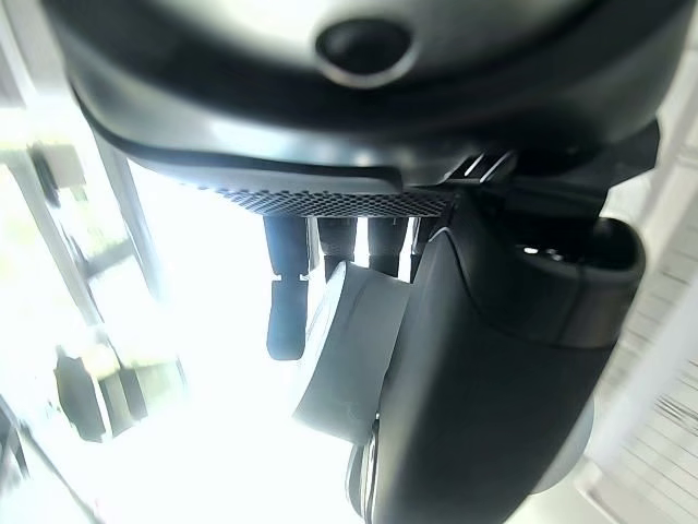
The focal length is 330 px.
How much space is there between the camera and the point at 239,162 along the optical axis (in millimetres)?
62

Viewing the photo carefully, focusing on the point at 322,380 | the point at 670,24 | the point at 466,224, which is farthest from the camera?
the point at 322,380

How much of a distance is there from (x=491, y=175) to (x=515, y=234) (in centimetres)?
1.2

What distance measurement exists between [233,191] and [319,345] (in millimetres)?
60

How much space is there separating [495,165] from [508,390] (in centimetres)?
4.4

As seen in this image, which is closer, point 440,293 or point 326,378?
point 440,293

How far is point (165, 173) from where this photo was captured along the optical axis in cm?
6.5

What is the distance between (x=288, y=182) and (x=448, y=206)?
0.035 meters

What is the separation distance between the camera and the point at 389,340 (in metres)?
0.107

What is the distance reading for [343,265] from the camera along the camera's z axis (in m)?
0.124

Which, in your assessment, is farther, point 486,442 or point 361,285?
point 361,285

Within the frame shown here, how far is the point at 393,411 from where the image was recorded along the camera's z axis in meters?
0.085

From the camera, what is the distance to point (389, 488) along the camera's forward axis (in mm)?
84

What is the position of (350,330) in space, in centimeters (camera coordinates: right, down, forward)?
(-0.5, 1.8, 10.8)

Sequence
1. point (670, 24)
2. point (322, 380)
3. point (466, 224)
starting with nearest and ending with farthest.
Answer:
point (670, 24), point (466, 224), point (322, 380)

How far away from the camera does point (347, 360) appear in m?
0.107

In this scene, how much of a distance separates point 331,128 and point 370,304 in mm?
66

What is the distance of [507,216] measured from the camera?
6.0 centimetres

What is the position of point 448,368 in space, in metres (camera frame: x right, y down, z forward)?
(0.017, 0.019, 0.068)

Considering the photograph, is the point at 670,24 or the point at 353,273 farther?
the point at 353,273

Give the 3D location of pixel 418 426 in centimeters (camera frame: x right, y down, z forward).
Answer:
(1.2, 3.4, 7.6)

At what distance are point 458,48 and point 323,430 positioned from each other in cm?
10.6

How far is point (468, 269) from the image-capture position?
0.203ft
